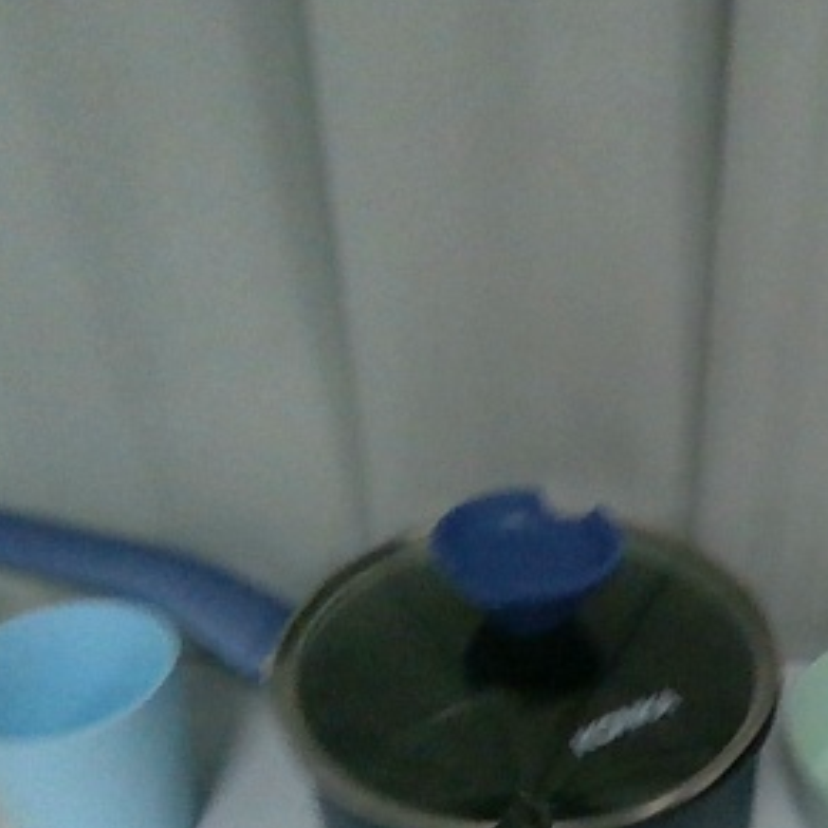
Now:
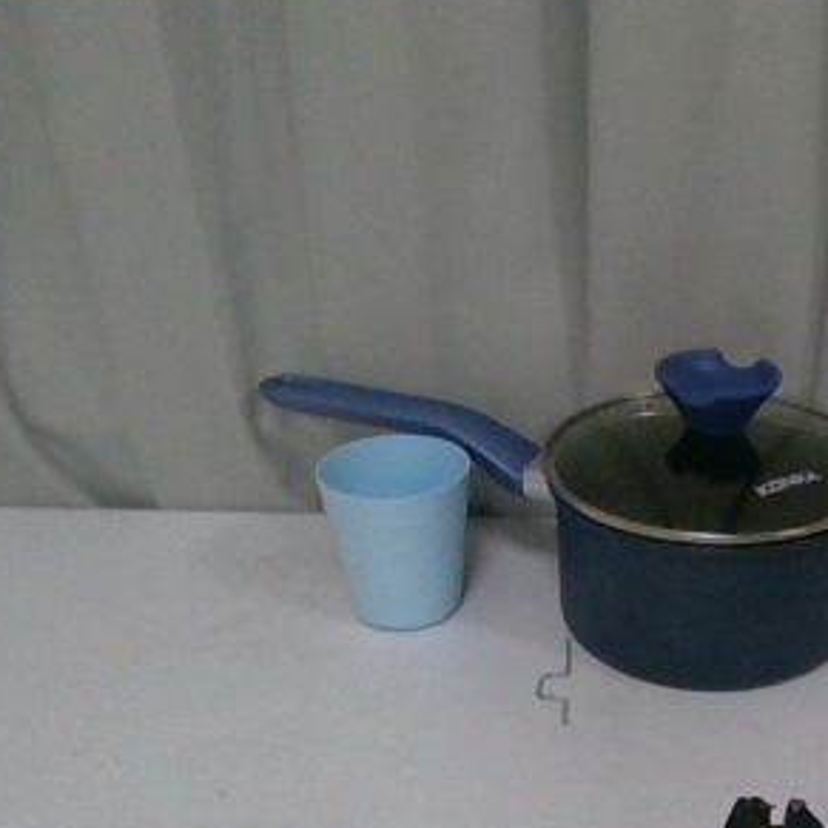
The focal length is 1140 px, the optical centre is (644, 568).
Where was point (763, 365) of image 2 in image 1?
[598, 522]
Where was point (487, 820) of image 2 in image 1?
out of view
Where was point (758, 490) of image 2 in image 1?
[577, 742]
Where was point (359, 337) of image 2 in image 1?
[32, 453]
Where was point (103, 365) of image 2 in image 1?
out of view
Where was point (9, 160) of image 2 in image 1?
out of view
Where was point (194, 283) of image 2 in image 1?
out of view
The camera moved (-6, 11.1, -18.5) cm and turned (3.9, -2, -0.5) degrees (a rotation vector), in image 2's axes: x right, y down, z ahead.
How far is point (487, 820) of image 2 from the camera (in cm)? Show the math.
Same point in image 1: out of view, so can't triangulate
Depth ≈ 47.6 cm
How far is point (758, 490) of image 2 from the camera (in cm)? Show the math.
Same point in image 1: (577, 742)
Lens distortion: small
Corrected for the turn = (577, 742) rotated by (-3.9, 2, 0.5) degrees = (614, 822)
Shift in y = 822 - 490 = 332 px
Pixels from centre = 822 - 568 = 254 px
Depth = (focal length × move down - pixels from centre × move ahead) / shift = (1140 × 11.1 - 254 × (-18.5)) / 332 = (12654 - (-4699)) / 332 = 17353 / 332 = 52.3 cm
